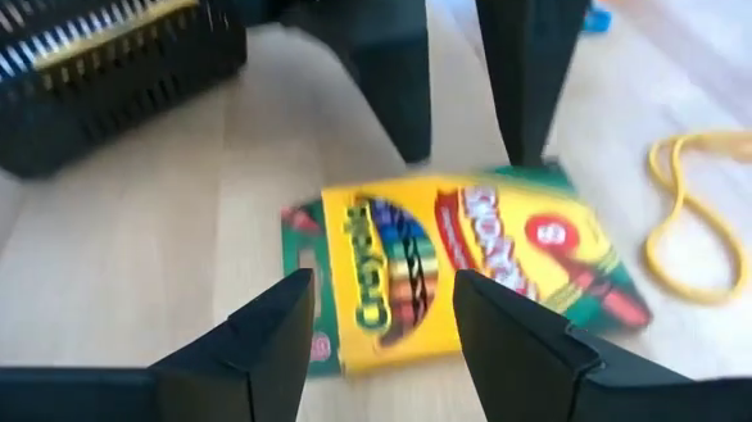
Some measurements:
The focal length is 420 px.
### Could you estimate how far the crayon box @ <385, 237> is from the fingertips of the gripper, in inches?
About 1.7 inches from the crayon box @ <385, 237>.

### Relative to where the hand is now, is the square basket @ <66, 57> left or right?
The square basket @ <66, 57>? left.

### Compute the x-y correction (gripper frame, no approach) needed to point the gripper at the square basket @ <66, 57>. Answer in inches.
The gripper should go 5.1 inches to the left and 2.3 inches up.

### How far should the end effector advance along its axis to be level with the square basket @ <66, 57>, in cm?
That'd be 9.2 centimetres.

